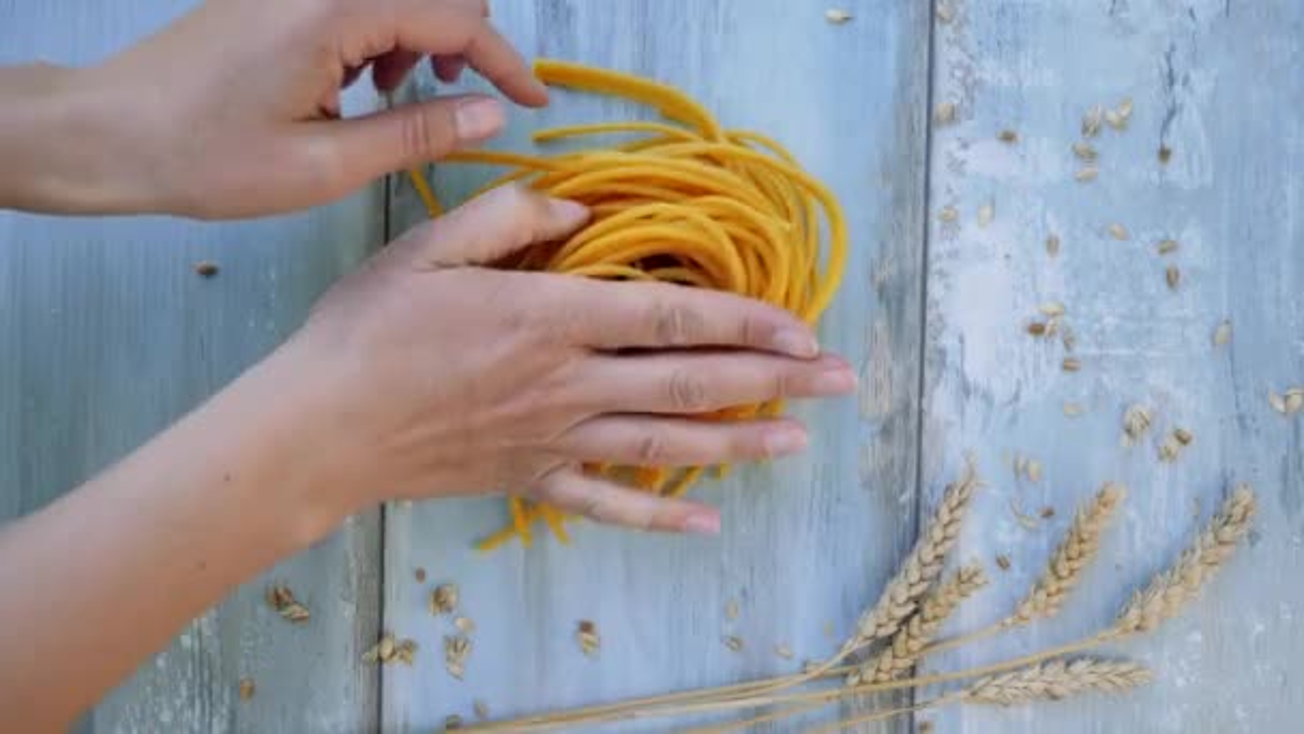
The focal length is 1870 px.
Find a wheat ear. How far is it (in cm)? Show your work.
Pixel: (910, 574)
Endpoints: (762, 692), (981, 481)
Apparent size = sqrt((981 - 762)**2 + (692 - 481)**2) = 304 px
True size ~ 9.4 cm
Depth = focal length * true size / apparent size = 1870 * 9.4 / 304 = 57.8 cm
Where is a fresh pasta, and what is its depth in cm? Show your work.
Pixel: (672, 228)
Endpoints: (565, 541), (689, 99)
Apparent size = sqrt((689 - 565)**2 + (541 - 99)**2) = 459 px
True size ~ 13.2 cm
Depth = focal length * true size / apparent size = 1870 * 13.2 / 459 = 53.8 cm
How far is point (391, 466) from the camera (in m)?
0.525
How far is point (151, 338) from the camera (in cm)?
57.1
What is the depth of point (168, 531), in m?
0.499
